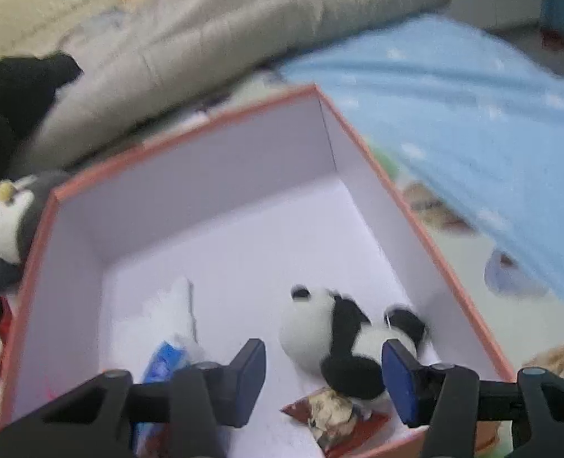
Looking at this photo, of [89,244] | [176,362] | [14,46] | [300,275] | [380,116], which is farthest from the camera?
[14,46]

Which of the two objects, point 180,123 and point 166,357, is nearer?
point 166,357

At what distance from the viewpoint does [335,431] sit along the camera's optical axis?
242 millimetres

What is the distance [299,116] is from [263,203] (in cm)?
10.9

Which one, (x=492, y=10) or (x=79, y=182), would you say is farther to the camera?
(x=492, y=10)

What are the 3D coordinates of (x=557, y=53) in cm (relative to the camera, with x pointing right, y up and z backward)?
(132.9, 89.9, -158.9)

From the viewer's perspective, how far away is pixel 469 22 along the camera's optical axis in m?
1.650

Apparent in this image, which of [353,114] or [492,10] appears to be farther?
[492,10]

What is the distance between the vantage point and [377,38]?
712 millimetres

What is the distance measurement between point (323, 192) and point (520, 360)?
0.882 feet

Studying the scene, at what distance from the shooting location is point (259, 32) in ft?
2.167

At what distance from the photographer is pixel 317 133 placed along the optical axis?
0.427 metres

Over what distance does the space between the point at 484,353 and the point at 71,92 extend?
693 mm

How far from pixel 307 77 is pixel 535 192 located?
41.9 centimetres

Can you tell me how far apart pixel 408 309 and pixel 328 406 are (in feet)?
0.360

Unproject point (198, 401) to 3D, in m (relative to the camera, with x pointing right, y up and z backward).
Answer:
(-0.017, -0.035, -0.078)

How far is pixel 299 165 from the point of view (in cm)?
44.9

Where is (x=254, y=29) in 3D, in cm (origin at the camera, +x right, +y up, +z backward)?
(-5.4, 34.1, -65.4)

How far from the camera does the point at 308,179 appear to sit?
462 millimetres

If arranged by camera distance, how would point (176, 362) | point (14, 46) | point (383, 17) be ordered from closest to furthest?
point (176, 362), point (383, 17), point (14, 46)

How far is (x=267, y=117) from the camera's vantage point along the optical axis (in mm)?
407

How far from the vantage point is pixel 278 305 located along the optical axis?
0.365 metres

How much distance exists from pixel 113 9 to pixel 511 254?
1539 mm
